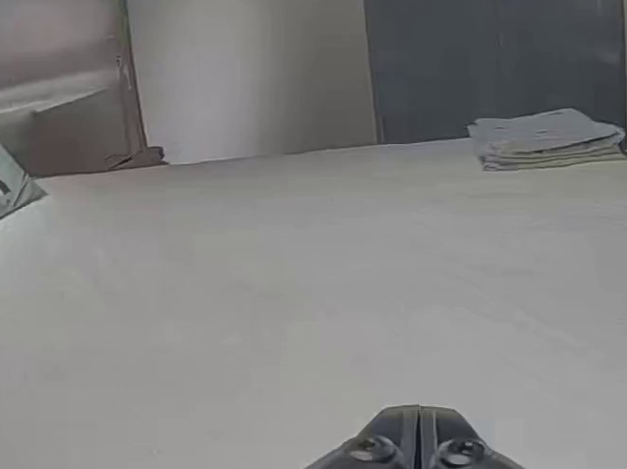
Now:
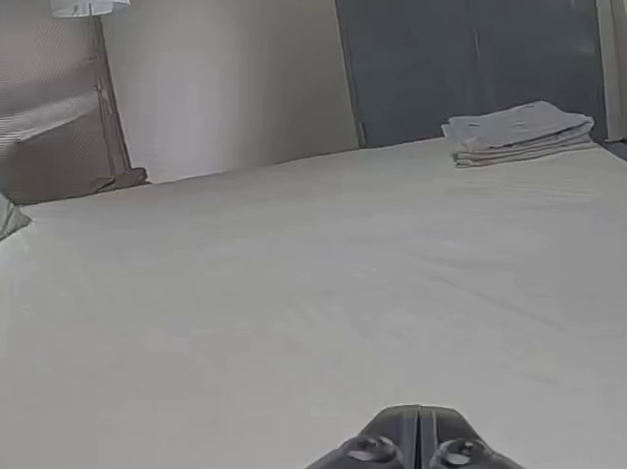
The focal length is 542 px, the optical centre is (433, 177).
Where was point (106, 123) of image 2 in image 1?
[125, 100]
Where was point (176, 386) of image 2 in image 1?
[193, 377]
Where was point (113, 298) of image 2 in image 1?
[128, 280]
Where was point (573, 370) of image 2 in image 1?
[601, 386]
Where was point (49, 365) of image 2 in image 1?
[60, 345]
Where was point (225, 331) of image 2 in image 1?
[245, 322]
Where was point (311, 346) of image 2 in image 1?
[334, 344]
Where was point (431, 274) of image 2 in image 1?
[458, 277]
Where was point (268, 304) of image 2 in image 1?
[290, 298]
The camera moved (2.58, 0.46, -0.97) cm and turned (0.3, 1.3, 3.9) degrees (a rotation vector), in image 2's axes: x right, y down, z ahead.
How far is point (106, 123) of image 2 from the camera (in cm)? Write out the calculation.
Same point in image 1: (125, 100)
Lens distortion: too large to triangulate
Estimated depth ≈ 260.1 cm
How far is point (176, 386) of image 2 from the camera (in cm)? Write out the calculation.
Same point in image 1: (193, 377)
Lens distortion: too large to triangulate
Estimated depth ≈ 47.5 cm
